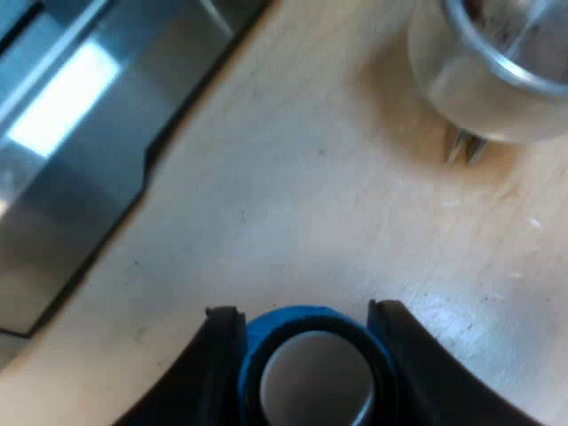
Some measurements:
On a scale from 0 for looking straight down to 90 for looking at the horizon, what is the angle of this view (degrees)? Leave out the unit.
16
